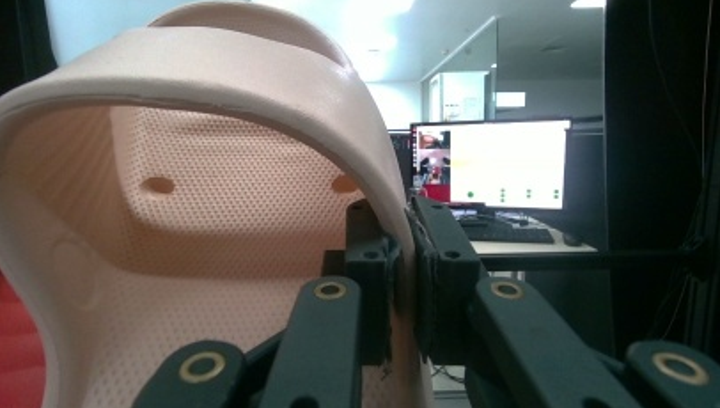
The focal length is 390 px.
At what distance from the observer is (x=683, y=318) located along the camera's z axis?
3.354 ft

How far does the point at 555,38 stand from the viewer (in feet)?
14.260

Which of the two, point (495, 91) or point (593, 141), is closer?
point (593, 141)

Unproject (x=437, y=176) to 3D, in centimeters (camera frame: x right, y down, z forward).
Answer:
(32.3, -11.5, 161.4)

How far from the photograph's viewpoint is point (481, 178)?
155.8 centimetres

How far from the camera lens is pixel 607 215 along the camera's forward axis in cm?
118.3

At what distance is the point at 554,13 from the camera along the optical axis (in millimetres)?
4168

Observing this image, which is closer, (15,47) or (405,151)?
(15,47)

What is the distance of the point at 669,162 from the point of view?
100.7 centimetres

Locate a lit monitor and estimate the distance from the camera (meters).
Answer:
[492, 160], 1.529 meters

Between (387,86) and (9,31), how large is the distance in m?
4.162

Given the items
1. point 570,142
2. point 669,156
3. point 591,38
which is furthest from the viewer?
point 591,38

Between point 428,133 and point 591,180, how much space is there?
63.8 centimetres

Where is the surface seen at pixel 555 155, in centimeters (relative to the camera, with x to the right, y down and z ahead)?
(73.1, -18.2, 143.0)

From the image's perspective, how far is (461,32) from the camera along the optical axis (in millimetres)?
4437

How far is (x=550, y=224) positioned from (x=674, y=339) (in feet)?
1.805

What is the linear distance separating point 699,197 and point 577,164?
0.500 meters

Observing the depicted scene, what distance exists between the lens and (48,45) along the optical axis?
4.037 ft
